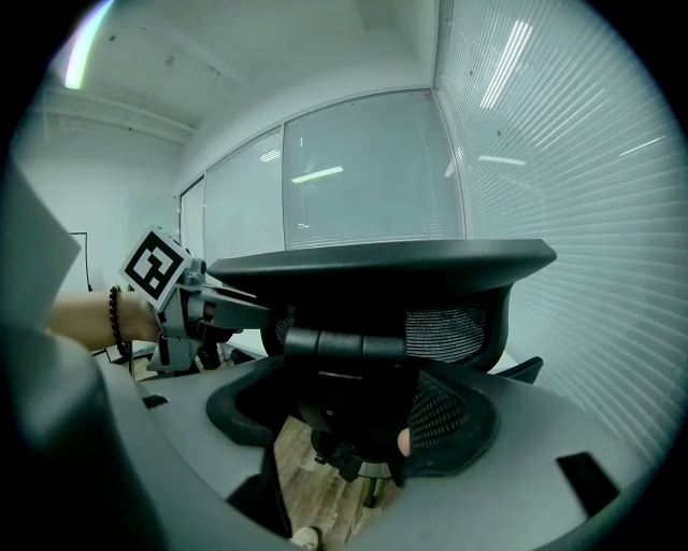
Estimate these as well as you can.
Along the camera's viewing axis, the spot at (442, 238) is 91.6 centimeters out.
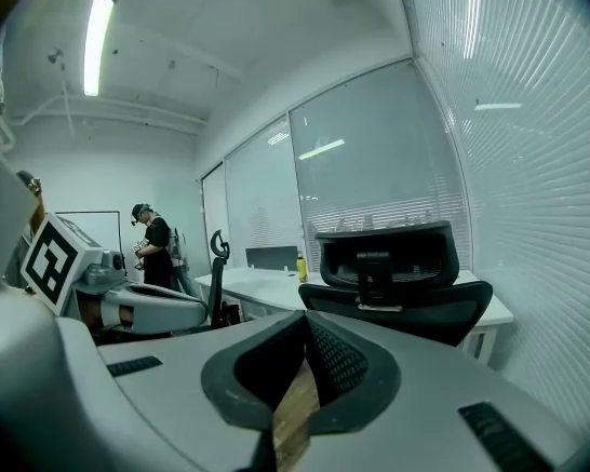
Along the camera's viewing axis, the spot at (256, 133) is 181.8 centimeters out.
